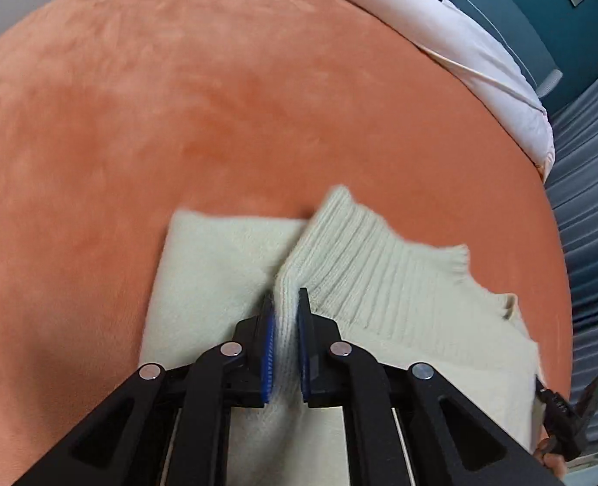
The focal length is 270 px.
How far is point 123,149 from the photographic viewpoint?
11.1 cm

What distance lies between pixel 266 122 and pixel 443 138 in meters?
0.27

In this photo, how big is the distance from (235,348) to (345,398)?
0.04m

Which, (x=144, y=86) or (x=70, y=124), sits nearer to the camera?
(x=70, y=124)

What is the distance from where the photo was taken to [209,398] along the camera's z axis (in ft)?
0.18

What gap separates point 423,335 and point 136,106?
0.744 ft

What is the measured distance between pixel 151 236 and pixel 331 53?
0.28 meters

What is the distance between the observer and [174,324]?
9.5 cm

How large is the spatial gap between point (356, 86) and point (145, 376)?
29.4cm

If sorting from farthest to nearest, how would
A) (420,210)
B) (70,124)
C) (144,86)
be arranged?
(420,210)
(144,86)
(70,124)

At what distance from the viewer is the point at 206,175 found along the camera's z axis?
13.1cm

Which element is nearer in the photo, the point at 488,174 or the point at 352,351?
the point at 352,351

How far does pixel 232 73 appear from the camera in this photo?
0.544 ft

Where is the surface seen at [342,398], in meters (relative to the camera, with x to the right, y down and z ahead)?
(0.013, 0.045, 0.067)

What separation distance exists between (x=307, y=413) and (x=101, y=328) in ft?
0.31

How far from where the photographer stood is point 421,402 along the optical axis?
0.180 feet

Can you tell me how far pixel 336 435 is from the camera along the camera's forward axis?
0.335 feet

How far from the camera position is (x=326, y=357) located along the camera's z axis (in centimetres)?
7.8

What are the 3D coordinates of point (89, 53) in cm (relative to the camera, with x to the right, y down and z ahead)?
(-15.2, -13.7, 11.1)

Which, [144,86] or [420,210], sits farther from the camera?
[420,210]

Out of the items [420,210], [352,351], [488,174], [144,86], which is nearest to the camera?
[352,351]

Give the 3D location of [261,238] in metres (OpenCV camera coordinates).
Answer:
(-0.018, -0.002, 0.129)

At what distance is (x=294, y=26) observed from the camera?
243 mm
